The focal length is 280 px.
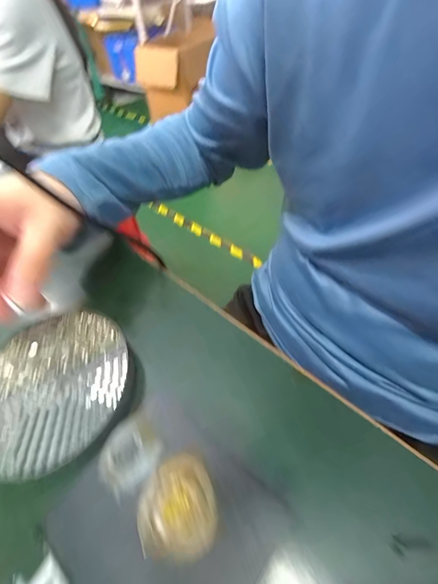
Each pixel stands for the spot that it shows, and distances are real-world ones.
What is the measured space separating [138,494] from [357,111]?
276 millimetres

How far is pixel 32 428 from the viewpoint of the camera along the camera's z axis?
7.53 inches

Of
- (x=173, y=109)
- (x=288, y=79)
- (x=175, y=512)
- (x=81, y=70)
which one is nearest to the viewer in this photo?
(x=175, y=512)

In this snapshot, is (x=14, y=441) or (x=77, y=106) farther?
(x=77, y=106)

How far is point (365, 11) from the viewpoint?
16.0 centimetres

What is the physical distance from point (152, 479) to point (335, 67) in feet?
0.923

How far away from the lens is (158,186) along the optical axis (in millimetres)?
334

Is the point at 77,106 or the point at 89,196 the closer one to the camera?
the point at 89,196

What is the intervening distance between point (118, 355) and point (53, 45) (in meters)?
0.735

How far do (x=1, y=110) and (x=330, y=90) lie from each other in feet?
2.039

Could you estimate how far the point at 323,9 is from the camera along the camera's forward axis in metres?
0.176

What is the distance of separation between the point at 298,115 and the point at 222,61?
0.105 meters

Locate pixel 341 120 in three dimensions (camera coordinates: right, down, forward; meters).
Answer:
(0.091, -0.127, 0.206)

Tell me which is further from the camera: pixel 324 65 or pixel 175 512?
pixel 324 65

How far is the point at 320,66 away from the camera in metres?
0.195

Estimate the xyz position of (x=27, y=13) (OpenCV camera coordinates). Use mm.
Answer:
(-373, -543, 519)

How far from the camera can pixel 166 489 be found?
0.495ft

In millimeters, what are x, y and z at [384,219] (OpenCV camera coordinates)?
(126, -56, 216)

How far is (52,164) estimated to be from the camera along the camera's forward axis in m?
0.218

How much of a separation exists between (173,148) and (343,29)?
21.8 centimetres

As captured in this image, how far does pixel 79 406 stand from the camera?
0.200 m

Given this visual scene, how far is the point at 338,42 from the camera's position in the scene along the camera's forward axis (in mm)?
178

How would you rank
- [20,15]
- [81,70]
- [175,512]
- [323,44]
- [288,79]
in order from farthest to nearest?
[81,70] → [20,15] → [288,79] → [323,44] → [175,512]
